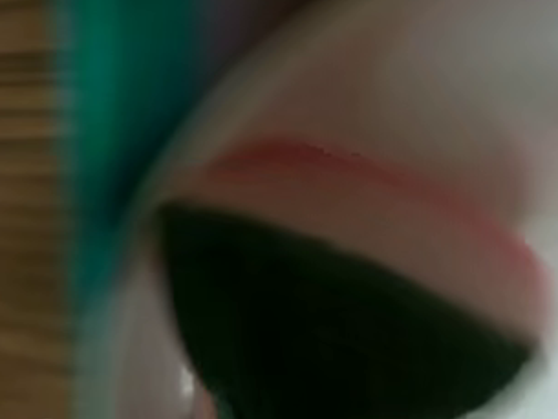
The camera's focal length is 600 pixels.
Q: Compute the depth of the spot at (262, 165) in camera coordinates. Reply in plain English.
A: The spot at (262, 165) has a depth from the camera of 10.5 cm.
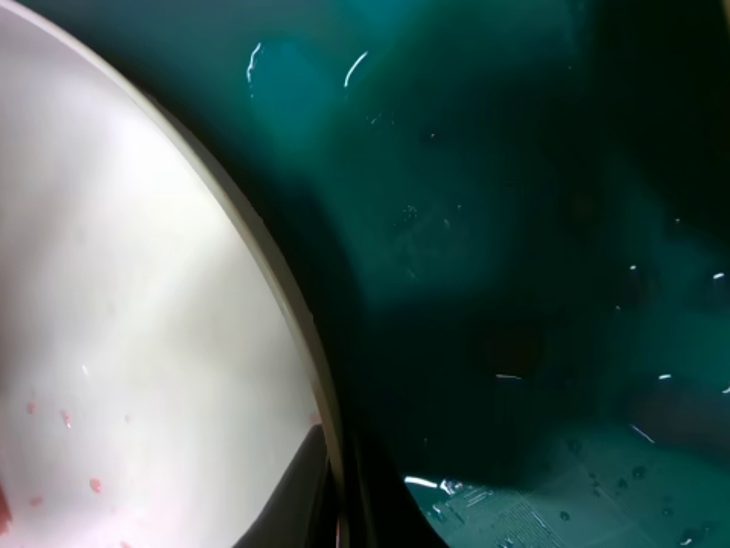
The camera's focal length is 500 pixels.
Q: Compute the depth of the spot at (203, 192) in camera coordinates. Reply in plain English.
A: The spot at (203, 192) has a depth from the camera of 9.3 cm.
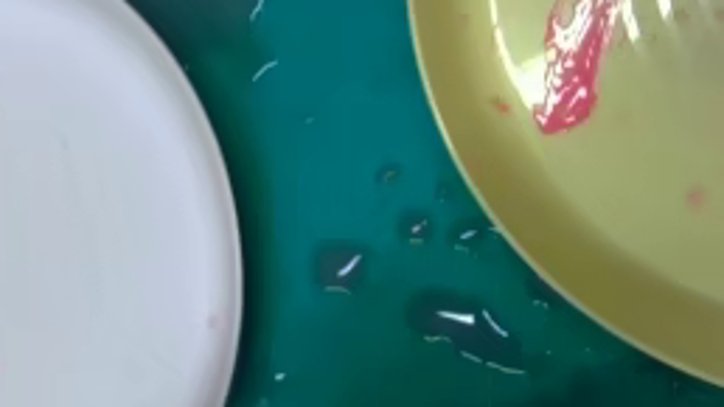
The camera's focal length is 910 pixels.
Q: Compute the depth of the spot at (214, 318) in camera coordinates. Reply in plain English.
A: The spot at (214, 318) has a depth from the camera of 22.6 cm.
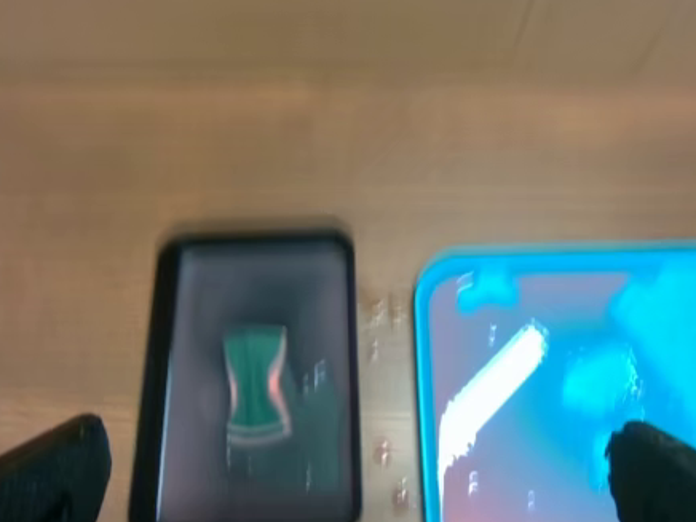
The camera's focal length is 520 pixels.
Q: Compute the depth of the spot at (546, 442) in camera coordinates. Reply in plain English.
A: The spot at (546, 442) has a depth from the camera of 45.1 cm.
